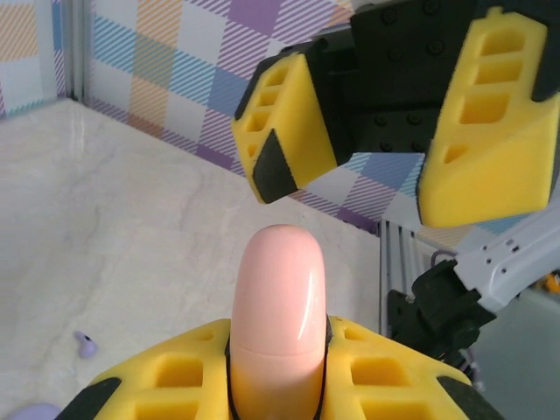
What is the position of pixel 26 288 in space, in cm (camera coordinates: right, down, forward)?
(-28.0, 8.7, 38.3)

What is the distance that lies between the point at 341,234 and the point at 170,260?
329mm

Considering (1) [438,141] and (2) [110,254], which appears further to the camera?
(2) [110,254]

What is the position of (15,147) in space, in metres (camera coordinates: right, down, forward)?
(-0.419, -0.103, 0.548)

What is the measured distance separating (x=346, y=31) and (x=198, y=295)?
37.8 cm

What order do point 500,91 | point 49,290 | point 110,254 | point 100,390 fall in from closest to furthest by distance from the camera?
point 100,390 → point 500,91 → point 49,290 → point 110,254

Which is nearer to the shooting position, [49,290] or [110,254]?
[49,290]

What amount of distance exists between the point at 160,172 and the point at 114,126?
16.6 cm

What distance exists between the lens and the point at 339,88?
16.7 cm

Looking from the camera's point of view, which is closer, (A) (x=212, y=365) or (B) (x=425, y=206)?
(A) (x=212, y=365)

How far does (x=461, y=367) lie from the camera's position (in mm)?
492

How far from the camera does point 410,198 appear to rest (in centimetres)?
71.7

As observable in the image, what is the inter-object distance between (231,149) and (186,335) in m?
0.711

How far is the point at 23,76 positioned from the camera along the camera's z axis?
63.4 centimetres

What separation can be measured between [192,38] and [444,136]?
681 millimetres

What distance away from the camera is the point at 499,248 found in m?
0.387

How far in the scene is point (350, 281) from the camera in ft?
1.867

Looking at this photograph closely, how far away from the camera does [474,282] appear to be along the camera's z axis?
1.288 ft

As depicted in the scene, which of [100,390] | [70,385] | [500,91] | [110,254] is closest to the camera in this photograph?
[100,390]

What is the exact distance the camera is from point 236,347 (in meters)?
0.066

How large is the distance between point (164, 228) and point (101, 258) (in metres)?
0.103

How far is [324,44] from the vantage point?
163mm

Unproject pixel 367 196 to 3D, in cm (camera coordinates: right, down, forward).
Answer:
(19.8, -3.2, 74.0)
